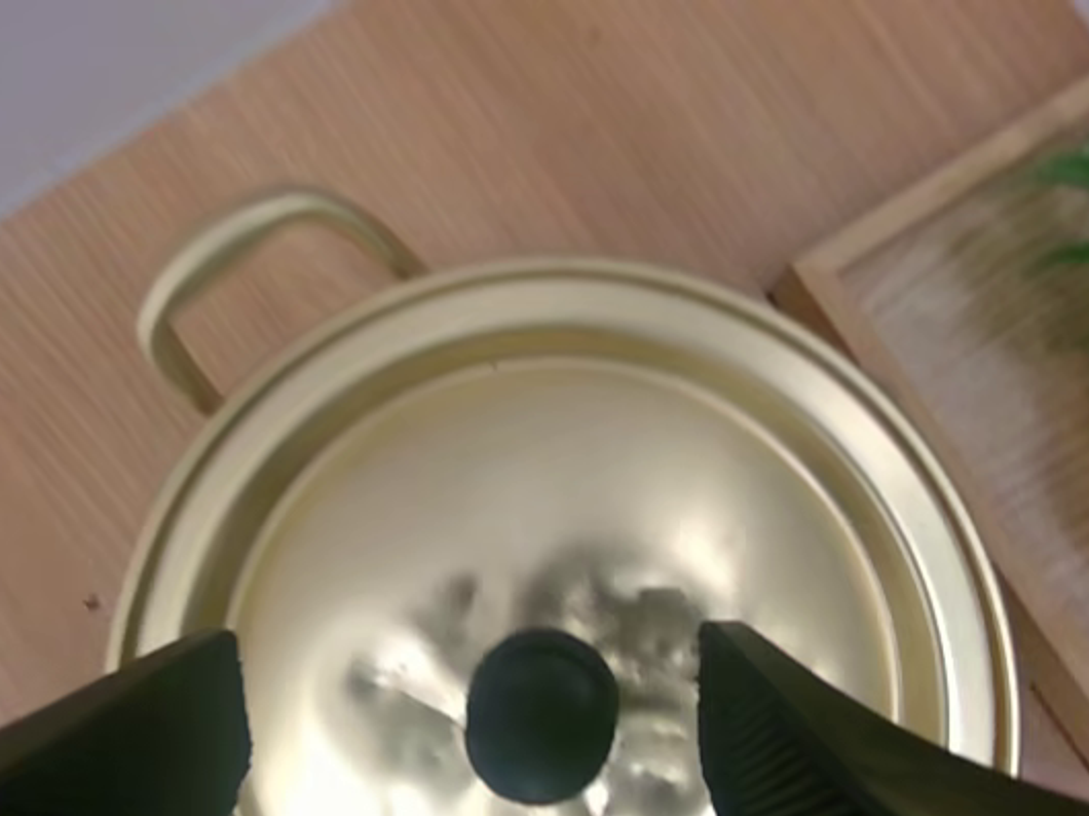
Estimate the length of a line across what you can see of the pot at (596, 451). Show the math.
Physical size ≈ 16.5 cm
Edges: (126, 587), (995, 587)
Size in pixels = 995 - 126 = 869 px
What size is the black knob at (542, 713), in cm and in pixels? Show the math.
Physical size ≈ 2.7 cm
Edges: (542, 629), (542, 804)
Size in pixels = 804 - 629 = 175 px
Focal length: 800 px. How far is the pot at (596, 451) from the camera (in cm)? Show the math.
Distance from the camera = focal length * physical size / size in pixels = 800 * 16.5 / 869 = 15.2 cm
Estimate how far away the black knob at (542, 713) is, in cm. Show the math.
Distance from the camera = focal length * physical size / size in pixels = 800 * 2.7 / 175 = 12.3 cm
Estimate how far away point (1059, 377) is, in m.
0.218
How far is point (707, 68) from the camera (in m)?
0.240
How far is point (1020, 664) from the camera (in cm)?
21.9
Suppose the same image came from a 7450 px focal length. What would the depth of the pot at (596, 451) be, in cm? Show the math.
Distance from the camera = focal length * physical size / size in pixels = 7450 * 16.5 / 869 = 141.5 cm
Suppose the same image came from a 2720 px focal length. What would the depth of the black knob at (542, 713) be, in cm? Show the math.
Distance from the camera = focal length * physical size / size in pixels = 2720 * 2.7 / 175 = 42.0 cm
